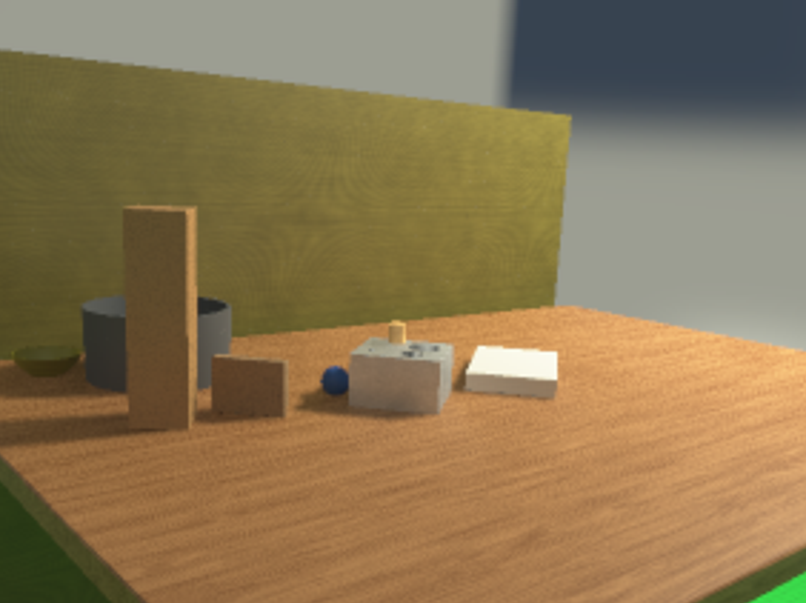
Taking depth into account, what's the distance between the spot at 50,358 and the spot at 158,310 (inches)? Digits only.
14.4

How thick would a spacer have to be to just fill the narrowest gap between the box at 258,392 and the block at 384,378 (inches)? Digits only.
3.4

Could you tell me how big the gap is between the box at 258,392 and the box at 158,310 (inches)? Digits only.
0.7

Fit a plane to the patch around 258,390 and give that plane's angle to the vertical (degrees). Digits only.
0

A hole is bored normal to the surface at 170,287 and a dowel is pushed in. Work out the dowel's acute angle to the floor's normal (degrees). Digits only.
90

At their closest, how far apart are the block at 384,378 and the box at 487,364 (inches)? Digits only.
1.0

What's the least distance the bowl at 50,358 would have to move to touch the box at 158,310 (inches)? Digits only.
7.6

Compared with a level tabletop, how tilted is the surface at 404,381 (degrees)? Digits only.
90

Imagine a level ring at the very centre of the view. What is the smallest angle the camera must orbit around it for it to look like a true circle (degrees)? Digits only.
81

